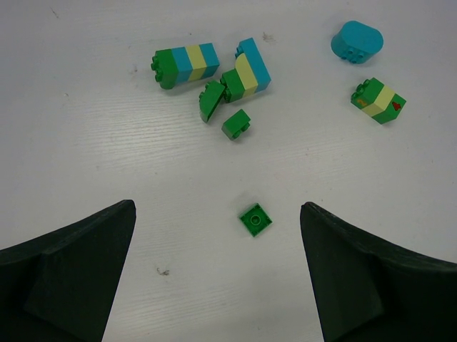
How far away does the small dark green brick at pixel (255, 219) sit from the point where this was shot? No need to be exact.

Around 365 mm.

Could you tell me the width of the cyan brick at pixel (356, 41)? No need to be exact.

Best guess: 57 mm.

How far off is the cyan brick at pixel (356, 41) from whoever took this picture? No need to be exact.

I'd say 376 mm.

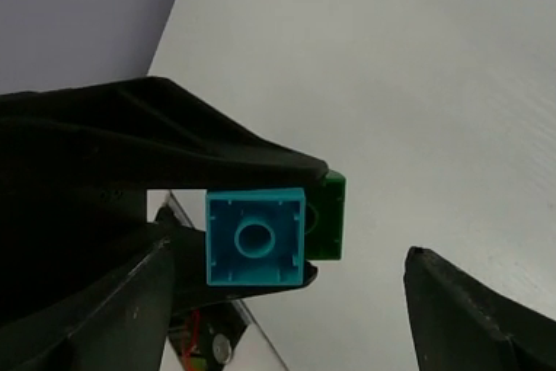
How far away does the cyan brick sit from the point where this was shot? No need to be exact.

Around 188 mm.

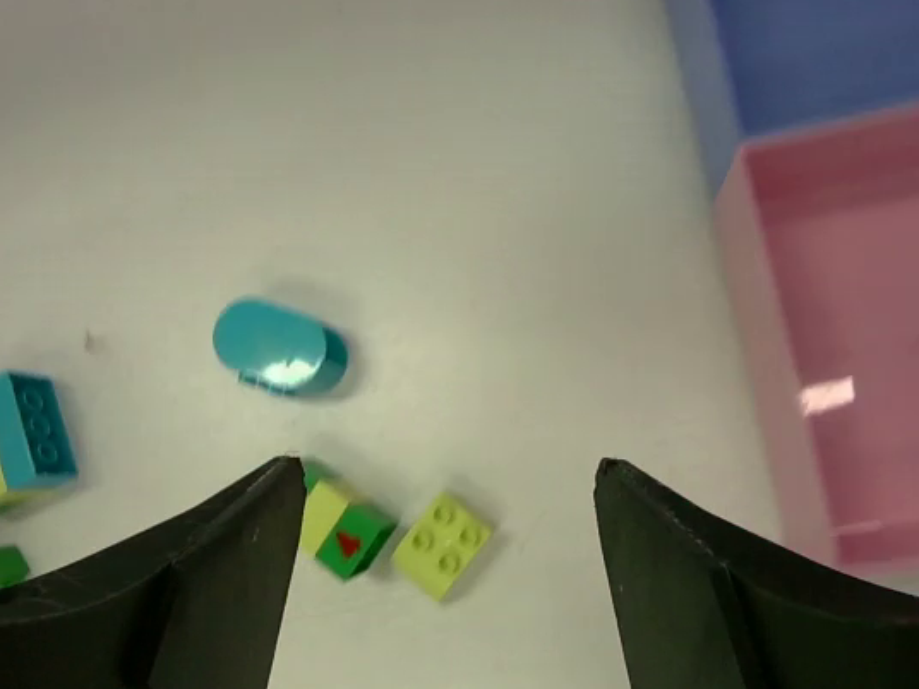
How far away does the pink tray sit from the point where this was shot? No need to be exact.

Around 305 mm.

